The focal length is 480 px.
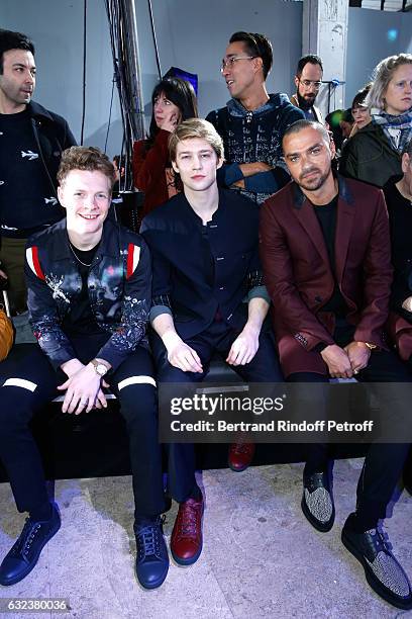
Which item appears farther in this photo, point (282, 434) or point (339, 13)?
point (339, 13)

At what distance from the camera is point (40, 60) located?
6.26 meters

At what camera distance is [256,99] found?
104 inches

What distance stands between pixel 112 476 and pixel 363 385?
1.29 metres

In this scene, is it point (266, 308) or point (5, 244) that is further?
point (5, 244)

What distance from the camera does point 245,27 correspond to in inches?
278

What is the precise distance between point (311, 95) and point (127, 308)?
136 inches

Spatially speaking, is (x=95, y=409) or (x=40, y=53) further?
(x=40, y=53)

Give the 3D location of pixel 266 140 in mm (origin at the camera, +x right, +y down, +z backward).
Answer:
(325, -914, -2588)

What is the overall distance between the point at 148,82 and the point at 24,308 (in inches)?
193

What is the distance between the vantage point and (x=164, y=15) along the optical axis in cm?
670

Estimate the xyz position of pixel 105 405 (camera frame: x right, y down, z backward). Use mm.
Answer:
(-419, 398, -1995)

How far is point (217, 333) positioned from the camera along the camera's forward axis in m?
2.25

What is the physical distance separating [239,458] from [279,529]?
0.42 m

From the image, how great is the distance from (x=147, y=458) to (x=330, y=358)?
88 centimetres

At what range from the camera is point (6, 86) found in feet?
8.65

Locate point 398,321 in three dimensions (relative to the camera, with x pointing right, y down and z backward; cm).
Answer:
(88, 5, -220)

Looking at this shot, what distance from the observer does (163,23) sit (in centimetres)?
670

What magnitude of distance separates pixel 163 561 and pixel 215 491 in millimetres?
501

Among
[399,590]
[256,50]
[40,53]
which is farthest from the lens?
[40,53]

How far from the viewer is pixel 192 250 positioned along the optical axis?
2.23 m

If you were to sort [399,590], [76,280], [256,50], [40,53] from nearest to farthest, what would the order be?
[399,590] < [76,280] < [256,50] < [40,53]

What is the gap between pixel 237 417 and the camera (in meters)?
2.26
